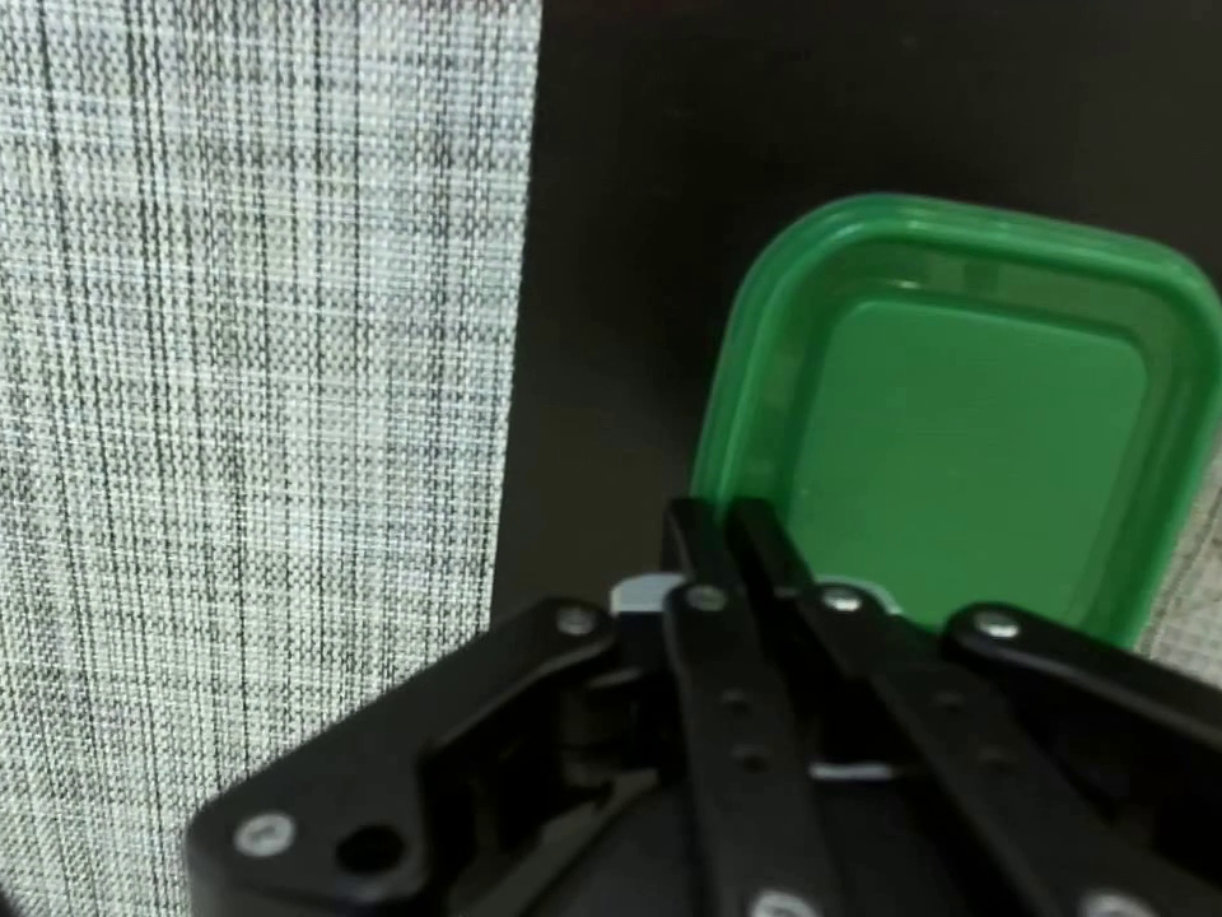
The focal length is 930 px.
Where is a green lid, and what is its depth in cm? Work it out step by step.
Location: (973, 392)
Endpoints: (719, 363), (1202, 469)
Apparent size = √((1202 - 719)² + (469 - 363)²) = 494 px
True size ≈ 9.0 cm
Depth = focal length · true size / apparent size = 930 · 9.0 / 494 = 16.9 cm
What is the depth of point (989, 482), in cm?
17.2
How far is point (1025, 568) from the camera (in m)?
0.178
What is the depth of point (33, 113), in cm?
20.1
